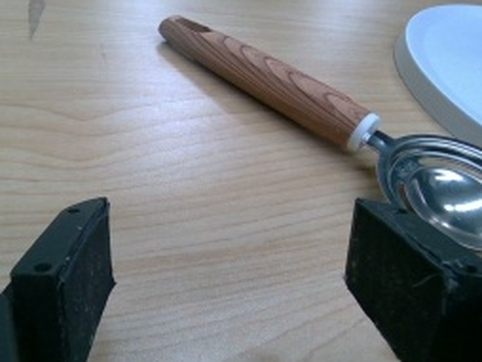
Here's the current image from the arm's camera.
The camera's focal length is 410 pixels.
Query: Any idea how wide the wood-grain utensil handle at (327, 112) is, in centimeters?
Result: 1.8 centimeters
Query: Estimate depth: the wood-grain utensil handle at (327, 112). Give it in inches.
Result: 6.8 inches
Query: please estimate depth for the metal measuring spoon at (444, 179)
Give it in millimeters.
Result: 164 millimeters
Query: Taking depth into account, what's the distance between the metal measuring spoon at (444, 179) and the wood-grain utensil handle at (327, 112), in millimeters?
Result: 54 millimeters
